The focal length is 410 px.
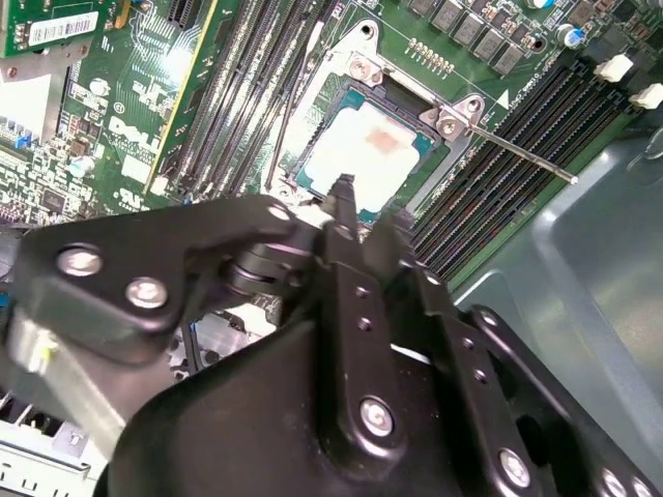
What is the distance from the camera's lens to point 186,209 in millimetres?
92

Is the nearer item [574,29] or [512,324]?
[574,29]

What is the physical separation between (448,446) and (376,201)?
140mm

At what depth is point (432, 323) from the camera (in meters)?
0.099

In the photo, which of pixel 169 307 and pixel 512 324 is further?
pixel 512 324

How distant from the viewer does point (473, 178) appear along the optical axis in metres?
0.194

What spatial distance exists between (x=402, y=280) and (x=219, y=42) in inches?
4.69

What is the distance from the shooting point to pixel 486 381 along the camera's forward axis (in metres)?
0.084

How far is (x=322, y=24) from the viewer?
16.5 cm

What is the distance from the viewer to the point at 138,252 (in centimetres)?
7.4

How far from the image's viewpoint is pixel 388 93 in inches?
7.03

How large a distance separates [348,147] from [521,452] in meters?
0.144

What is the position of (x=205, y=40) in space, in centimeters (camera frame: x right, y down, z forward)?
(-4.5, -7.4, 14.6)

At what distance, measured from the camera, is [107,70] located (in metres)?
0.184

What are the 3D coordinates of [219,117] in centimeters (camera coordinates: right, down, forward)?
(-5.1, -5.9, 18.8)

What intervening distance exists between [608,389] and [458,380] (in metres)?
0.090

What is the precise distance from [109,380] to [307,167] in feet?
0.481

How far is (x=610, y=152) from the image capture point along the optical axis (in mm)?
185

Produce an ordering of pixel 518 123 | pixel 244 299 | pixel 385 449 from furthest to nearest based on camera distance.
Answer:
pixel 518 123
pixel 244 299
pixel 385 449

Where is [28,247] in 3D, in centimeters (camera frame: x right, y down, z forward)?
(-4.7, 0.0, 6.3)

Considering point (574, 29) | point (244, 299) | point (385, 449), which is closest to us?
point (385, 449)

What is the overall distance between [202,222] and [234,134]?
0.113m

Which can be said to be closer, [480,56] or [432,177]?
[480,56]
